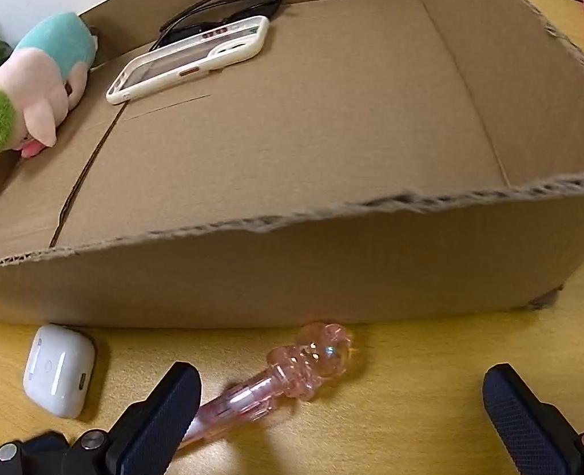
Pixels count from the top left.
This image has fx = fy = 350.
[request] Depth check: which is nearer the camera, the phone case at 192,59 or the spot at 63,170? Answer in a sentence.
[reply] Between the spot at 63,170 and the phone case at 192,59, the nearer to the camera turns out to be the spot at 63,170.
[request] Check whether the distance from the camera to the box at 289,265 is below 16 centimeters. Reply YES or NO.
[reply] YES
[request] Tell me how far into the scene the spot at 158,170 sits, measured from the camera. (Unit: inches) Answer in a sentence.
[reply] The spot at 158,170 has a depth from the camera of 7.8 inches.
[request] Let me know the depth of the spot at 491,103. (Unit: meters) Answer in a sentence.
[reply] From the lens, the spot at 491,103 is about 0.144 meters away.
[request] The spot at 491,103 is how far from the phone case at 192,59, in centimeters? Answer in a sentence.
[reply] A straight line from the phone case at 192,59 to the spot at 491,103 would be 24.6 centimeters long.
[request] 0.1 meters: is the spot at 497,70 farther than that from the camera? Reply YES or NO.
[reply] YES
